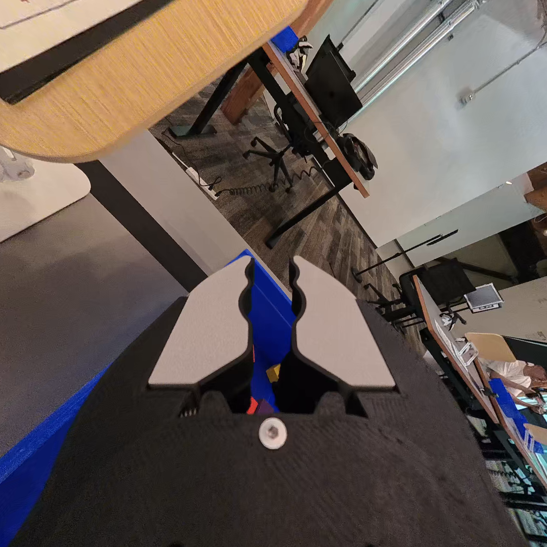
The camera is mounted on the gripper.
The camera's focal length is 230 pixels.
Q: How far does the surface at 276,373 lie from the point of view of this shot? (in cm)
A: Around 35.4 cm
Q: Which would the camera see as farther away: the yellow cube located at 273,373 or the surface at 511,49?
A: The surface at 511,49
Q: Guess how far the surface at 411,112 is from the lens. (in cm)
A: Around 333.9 cm
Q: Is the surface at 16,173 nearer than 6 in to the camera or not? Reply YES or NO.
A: NO
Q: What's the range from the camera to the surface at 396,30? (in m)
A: Around 2.920 m
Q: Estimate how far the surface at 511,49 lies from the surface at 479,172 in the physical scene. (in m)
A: Around 1.392 m
